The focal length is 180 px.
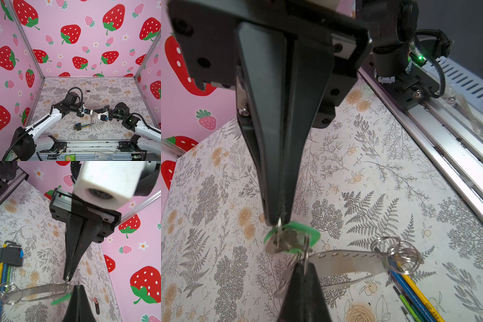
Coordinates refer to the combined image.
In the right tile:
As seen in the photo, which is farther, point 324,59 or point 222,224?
point 222,224

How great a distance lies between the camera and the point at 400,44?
13.02 inches

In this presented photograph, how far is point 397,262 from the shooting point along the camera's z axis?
244 millimetres

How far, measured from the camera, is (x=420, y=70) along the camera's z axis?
0.373 metres

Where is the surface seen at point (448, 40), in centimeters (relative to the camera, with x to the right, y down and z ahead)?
(24.3, -21.9, 38.7)

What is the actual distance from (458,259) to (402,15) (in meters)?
0.328

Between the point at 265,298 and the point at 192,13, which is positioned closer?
the point at 192,13

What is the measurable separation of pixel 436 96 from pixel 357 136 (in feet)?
0.467

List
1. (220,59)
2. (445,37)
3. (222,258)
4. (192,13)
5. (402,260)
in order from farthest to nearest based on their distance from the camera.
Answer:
(445,37), (222,258), (402,260), (220,59), (192,13)

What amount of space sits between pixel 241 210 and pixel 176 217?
26.8 centimetres

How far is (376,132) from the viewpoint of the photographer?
360 mm

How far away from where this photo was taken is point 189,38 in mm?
78

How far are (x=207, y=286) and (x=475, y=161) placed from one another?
516mm

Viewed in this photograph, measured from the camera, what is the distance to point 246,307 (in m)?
0.292

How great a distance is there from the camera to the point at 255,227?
1.196 ft

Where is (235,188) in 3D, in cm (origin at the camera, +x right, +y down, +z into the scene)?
(-22.6, 6.7, 44.6)

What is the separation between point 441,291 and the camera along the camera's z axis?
0.721 ft
